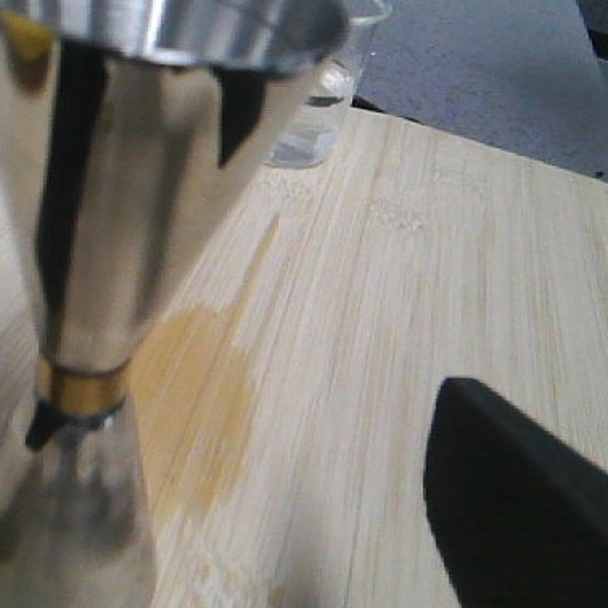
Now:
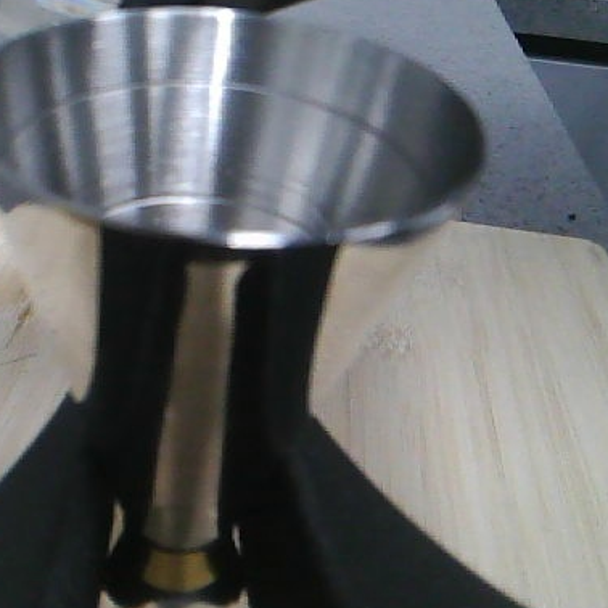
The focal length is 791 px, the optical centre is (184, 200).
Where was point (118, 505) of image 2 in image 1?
moved
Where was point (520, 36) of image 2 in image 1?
[593, 32]
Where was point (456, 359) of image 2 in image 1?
[462, 243]
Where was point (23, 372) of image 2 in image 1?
hidden
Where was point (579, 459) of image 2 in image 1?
[555, 334]
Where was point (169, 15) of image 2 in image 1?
moved
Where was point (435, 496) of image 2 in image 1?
[419, 330]
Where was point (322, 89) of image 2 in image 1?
moved
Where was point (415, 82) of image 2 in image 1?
moved
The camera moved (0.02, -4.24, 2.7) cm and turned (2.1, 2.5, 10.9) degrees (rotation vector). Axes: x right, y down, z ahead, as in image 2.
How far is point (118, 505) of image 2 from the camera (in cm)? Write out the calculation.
Same point in image 1: it moved, so can't triangulate
Depth ≈ 9.0 cm
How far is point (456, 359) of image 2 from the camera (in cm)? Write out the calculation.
Same point in image 1: (462, 243)
Lens distortion: small
With the camera's turn undone = (462, 243) rotated by (-2.1, -2.5, -10.9) degrees = (430, 222)
Shift in y = 222 - 359 = -137 px
Pixels from centre = 222 - 200 = 22 px
Depth = (focal length × move down - pixels from centre × move ahead) / shift = (791 × (-4.24) - 22 × 2.7) / (-137) = (-3353.84 - 59.4) / (-137) = -3413.24 / (-137) = 24.9 cm
